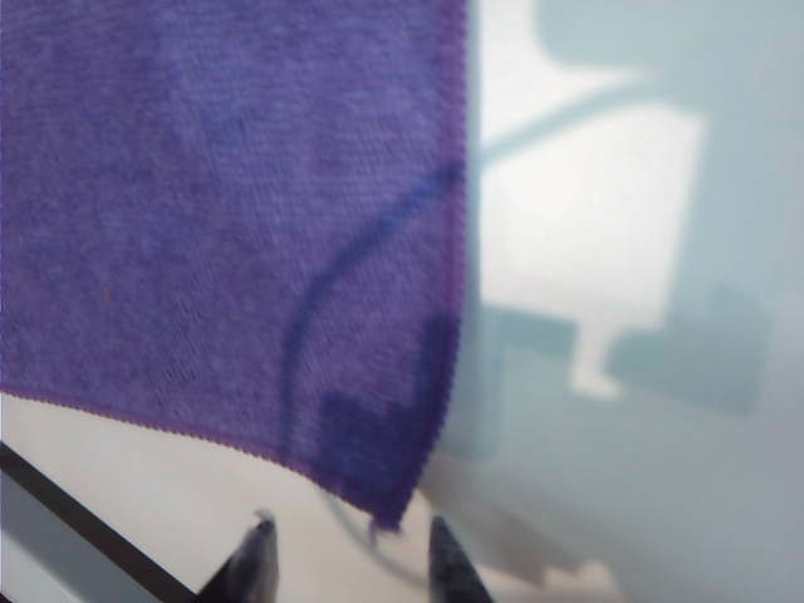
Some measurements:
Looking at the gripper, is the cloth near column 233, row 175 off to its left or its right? left
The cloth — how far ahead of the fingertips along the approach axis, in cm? 5.5
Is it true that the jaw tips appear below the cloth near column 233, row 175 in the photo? yes
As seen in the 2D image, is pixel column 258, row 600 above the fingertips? no
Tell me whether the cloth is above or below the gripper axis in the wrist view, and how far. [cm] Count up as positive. 4.1
